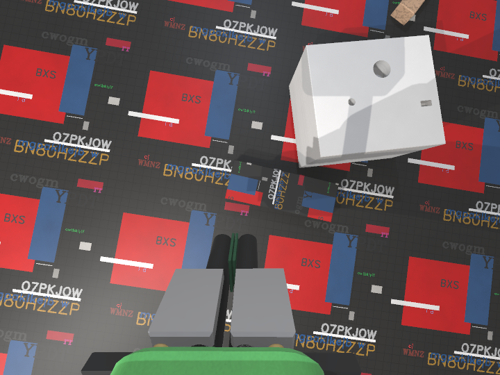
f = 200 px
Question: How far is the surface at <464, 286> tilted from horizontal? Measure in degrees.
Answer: About 0°.

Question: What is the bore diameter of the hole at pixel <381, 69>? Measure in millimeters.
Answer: About 16 millimetres.

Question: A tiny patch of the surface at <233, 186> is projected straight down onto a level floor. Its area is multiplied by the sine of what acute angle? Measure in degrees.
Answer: About 90°.

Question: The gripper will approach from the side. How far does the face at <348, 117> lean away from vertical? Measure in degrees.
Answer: About 90°.

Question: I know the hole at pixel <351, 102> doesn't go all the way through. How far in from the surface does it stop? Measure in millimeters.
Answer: About 5 millimetres.

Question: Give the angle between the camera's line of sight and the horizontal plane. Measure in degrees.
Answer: About 87°.

